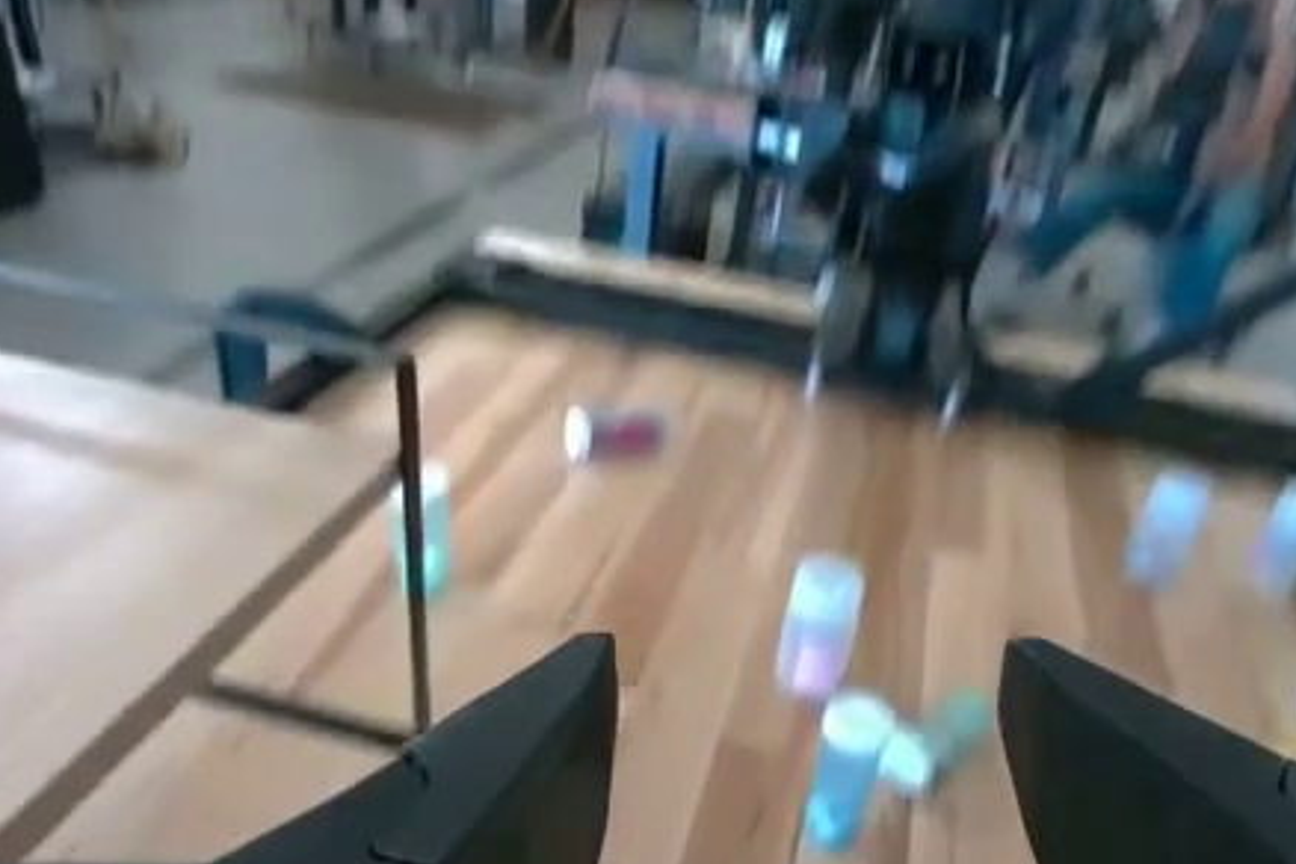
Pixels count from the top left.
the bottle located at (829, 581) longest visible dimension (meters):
0.069
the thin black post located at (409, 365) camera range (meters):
0.308
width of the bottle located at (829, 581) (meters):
0.032
